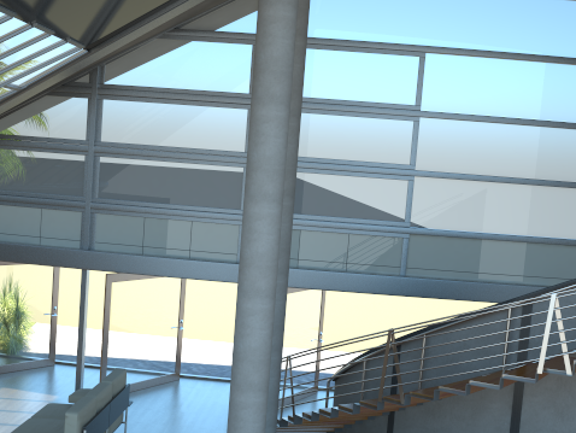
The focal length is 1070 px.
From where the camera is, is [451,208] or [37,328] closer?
[451,208]

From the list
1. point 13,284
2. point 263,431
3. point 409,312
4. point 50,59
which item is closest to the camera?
point 263,431

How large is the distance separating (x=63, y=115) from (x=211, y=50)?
2571mm

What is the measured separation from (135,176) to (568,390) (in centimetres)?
783

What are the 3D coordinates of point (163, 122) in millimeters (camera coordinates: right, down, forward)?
(-1934, -1449, 16637)

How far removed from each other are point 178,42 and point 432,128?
409 centimetres

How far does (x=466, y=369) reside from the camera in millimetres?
12343

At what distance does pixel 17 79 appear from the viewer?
585 inches

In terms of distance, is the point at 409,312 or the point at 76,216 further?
the point at 409,312

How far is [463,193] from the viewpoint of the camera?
16.6 m

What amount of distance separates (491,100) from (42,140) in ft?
23.0

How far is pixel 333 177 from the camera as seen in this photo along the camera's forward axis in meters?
16.5

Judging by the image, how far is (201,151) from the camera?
54.4 ft

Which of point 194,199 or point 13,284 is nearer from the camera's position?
point 194,199

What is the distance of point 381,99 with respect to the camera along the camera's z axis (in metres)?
16.5

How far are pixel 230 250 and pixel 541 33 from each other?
577 centimetres

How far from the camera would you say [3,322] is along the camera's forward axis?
17.7m

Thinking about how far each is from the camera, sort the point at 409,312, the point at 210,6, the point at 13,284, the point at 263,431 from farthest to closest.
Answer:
1. the point at 409,312
2. the point at 13,284
3. the point at 210,6
4. the point at 263,431

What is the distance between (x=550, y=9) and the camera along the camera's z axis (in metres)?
16.6

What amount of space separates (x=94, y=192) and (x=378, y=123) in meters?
4.56

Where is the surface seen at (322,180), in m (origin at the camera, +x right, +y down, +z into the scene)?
(0.52, -0.55, 16.51)

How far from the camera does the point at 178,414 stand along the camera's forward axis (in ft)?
52.1

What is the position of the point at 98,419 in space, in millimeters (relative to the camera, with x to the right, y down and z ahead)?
(-2247, 2394, 12466)
